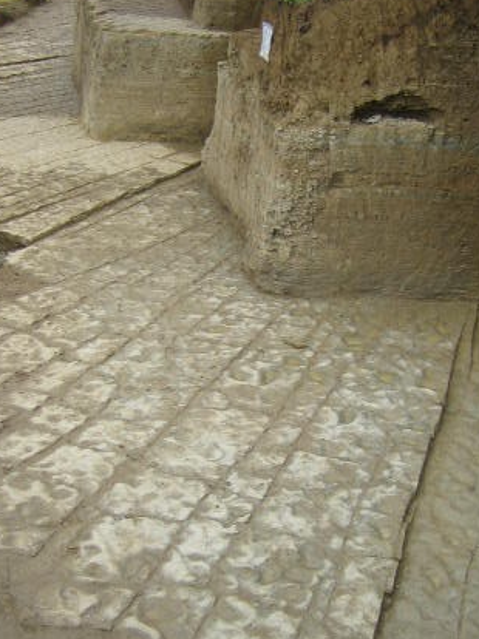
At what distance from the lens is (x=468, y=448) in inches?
188

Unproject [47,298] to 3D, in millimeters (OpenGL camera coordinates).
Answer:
(-1197, 130, -5851)

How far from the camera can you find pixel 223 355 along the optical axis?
212 inches

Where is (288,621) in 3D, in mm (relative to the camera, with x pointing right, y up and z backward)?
(189, -1172, -3633)

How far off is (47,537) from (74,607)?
1.35 ft

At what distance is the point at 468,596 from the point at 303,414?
4.52 feet

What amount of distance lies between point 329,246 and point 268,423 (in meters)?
1.63

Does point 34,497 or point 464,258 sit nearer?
point 34,497

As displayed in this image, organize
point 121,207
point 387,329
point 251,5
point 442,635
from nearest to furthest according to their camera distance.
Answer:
point 442,635
point 387,329
point 121,207
point 251,5

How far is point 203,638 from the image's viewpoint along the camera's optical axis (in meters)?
3.54

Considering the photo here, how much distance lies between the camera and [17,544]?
3902 mm

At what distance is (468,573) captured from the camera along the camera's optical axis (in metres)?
3.97

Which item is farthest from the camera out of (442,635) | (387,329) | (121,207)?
(121,207)

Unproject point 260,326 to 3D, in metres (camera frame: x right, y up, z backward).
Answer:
(0.13, -0.04, -5.73)

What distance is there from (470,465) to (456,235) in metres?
1.78

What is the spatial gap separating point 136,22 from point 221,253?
3.17 metres

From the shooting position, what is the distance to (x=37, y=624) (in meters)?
3.54

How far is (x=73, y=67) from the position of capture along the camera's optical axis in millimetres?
10579

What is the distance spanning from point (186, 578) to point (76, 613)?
1.52 ft

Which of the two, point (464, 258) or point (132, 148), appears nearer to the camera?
point (464, 258)

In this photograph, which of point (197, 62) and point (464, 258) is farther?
point (197, 62)

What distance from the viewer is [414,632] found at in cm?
366

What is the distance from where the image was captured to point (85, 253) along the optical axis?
642cm
